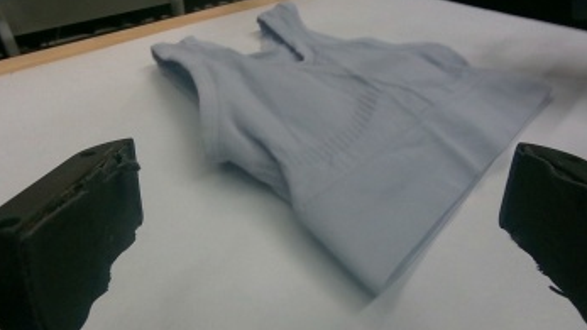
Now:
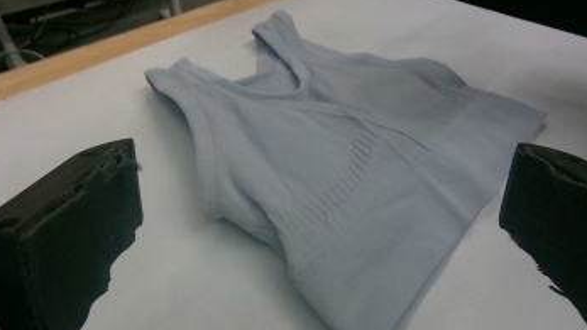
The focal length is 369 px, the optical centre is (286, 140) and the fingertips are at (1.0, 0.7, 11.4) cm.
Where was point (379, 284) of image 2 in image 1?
[387, 220]
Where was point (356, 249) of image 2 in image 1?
[362, 187]
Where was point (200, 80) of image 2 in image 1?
[206, 49]
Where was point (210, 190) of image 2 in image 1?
[212, 131]
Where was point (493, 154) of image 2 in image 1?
[500, 116]
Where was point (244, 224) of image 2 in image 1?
[247, 164]
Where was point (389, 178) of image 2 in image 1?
[395, 129]
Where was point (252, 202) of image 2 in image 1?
[256, 141]
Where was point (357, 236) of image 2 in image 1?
[363, 175]
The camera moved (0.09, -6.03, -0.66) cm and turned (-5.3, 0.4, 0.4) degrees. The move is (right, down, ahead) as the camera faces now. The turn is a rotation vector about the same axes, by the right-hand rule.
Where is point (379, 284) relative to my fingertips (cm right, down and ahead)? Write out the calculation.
In image 1: (387, 220)
Lens distortion: small
Corrected for the turn = (387, 220) rotated by (5.3, -0.4, -0.4) degrees = (383, 184)
Disparity in y = 184 − 284 = -100 px
Pixels from centre = 184 − 140 = 44 px
Depth = (focal length × move down − pixels from centre × move ahead) / disparity = (369 × (-6.03) − 44 × (-0.66)) / (-100) = (-2225.07 − (-29.04)) / (-100) = -2196.03 / (-100) = 22.0 cm
Right of the camera = (x − centre x) × depth / focal length = (379 − 286) × 22.0 / 369 = 5.5 cm
Down from the camera = (y − centre y) × depth / focal length = (284 − 140) × 22.0 / 369 = 8.6 cm
From the fingertips = (right, down, depth) − fingertips = (5.5, 8.6, 22.0) − (1.0, 0.7, 11.4) = (4.5, 7.9, 10.6) cm
Is that point where the fingertips would close? no
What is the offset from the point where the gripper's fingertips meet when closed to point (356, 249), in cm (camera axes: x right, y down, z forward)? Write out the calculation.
In image 1: (362, 187)
Lens distortion: small
Corrected for the turn = (362, 187) rotated by (5.3, -0.4, -0.4) degrees = (359, 152)
Disparity in y = 152 − 249 = -97 px
Pixels from centre = 152 − 140 = 12 px
Depth = (focal length × move down − pixels from centre × move ahead) / disparity = (369 × (-6.03) − 12 × (-0.66)) / (-97) = (-2225.07 − (-7.92)) / (-97) = -2217.15 / (-97) = 22.9 cm
Right of the camera = (x − centre x) × depth / focal length = (356 − 286) × 22.9 / 369 = 4.3 cm
Down from the camera = (y − centre y) × depth / focal length = (249 − 140) × 22.9 / 369 = 6.8 cm
From the fingertips = (right, down, depth) − fingertips = (4.3, 6.8, 22.9) − (1.0, 0.7, 11.4) = (3.3, 6.1, 11.5) cm
Is that point where the fingertips would close? no
